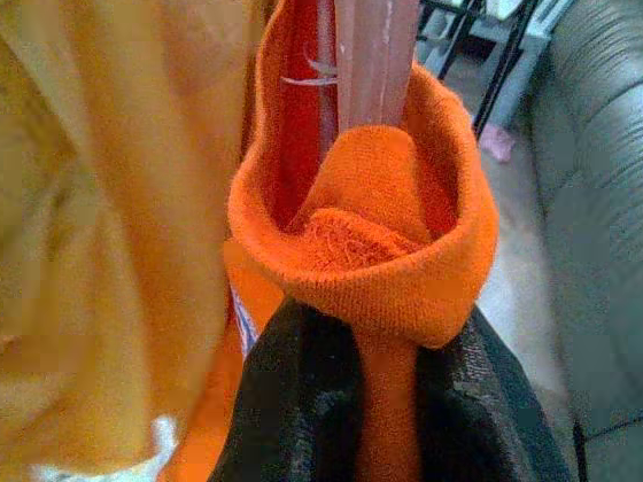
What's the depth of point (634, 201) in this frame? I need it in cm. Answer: roughly 71.4 centimeters
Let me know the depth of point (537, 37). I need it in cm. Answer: roughly 113.1 centimeters
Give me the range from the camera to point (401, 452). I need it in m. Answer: roughly 0.065 meters
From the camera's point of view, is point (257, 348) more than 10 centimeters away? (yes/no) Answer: no
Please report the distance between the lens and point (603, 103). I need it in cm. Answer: roughly 86.6 centimeters
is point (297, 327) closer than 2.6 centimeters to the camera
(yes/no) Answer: no
